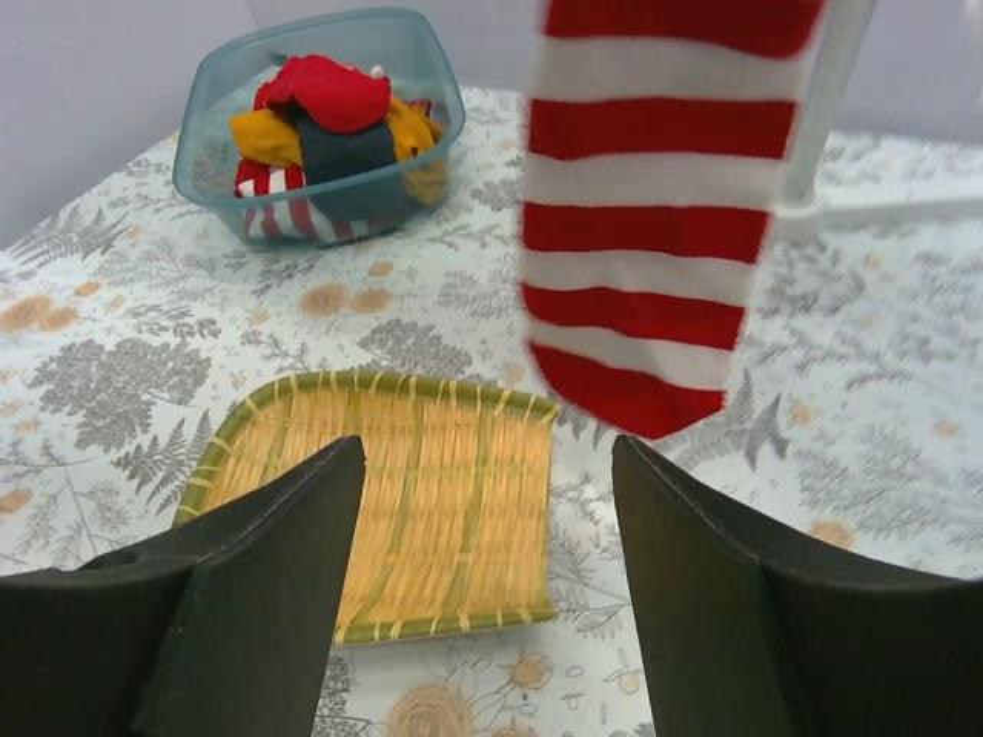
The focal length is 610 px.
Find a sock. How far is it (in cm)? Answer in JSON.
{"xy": [667, 99], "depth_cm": 16.1}
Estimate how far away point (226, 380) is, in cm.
44.5
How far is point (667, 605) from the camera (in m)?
0.104
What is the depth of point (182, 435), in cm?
41.5
